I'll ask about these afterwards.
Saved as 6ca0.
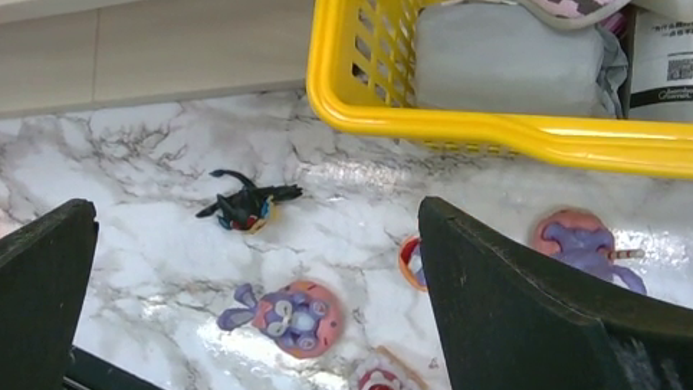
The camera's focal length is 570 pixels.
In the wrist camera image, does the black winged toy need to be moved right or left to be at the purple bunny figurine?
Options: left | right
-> right
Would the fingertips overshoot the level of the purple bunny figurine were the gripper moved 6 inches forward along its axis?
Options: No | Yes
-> Yes
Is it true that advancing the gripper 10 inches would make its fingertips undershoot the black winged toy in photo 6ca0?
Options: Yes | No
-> No
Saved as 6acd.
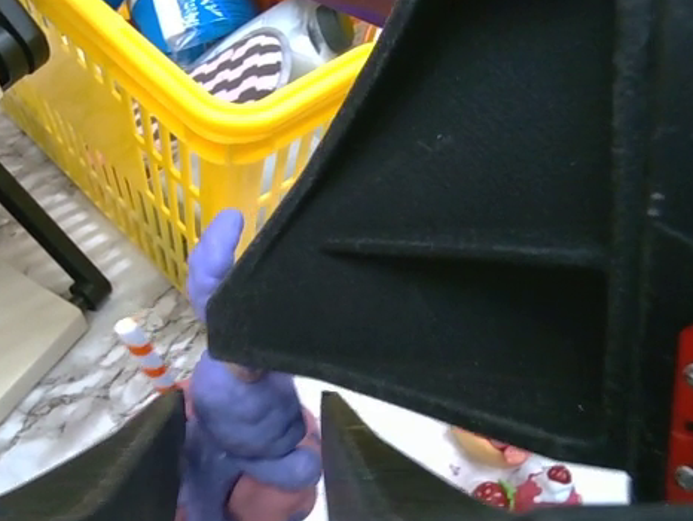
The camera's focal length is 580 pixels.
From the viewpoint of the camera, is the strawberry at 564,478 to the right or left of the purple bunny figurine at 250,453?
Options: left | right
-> right
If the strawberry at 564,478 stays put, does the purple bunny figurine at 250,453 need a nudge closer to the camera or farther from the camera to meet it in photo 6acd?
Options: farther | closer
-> farther
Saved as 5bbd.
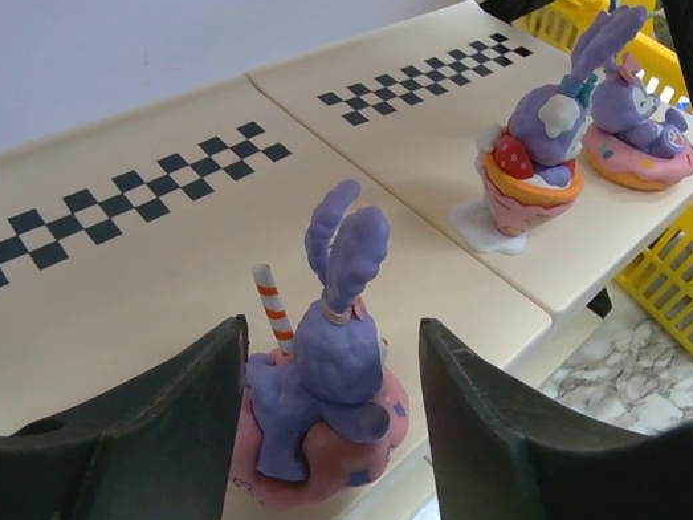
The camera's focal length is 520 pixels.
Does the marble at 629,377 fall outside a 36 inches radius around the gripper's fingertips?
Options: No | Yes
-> No
